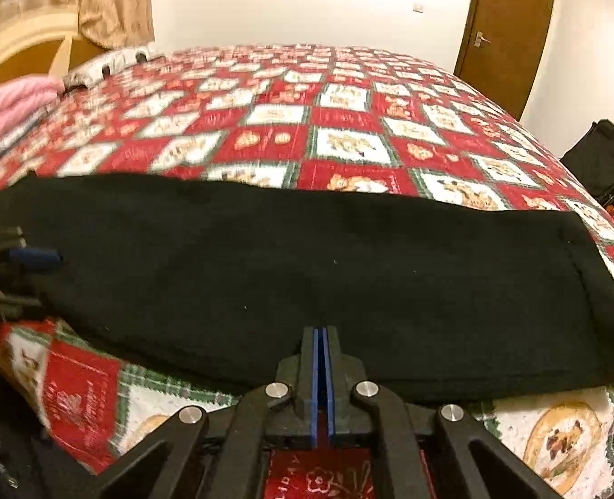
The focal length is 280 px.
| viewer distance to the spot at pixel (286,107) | 39 centimetres |
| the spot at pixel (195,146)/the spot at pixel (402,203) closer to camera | the spot at pixel (402,203) |
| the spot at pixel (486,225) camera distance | 17 centimetres |
